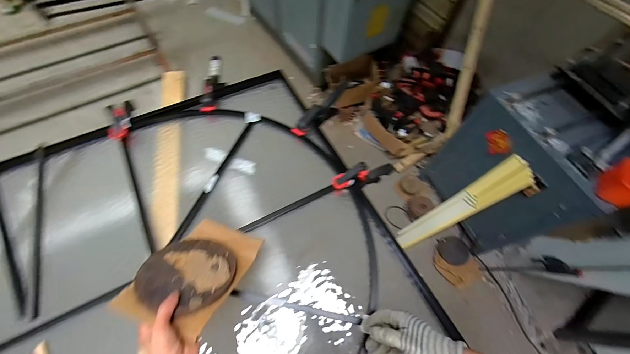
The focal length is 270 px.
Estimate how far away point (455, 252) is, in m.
1.35
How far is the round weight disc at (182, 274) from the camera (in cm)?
46.2
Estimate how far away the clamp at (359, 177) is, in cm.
68.8
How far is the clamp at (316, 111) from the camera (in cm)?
74.2
